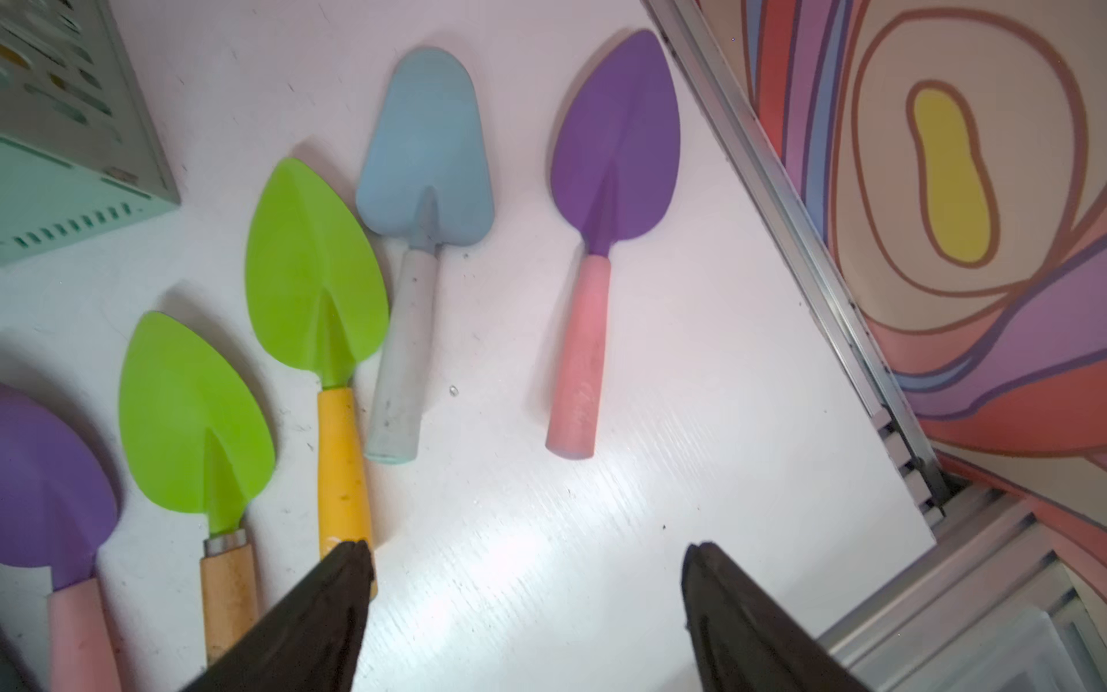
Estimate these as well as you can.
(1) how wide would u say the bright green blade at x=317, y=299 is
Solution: about 0.071 m
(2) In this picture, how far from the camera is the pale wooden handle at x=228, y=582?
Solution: about 0.203 m
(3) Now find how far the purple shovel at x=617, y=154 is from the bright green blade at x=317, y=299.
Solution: about 0.189 m
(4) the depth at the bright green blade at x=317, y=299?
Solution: about 0.216 m
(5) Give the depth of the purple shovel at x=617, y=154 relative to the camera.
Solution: about 0.231 m
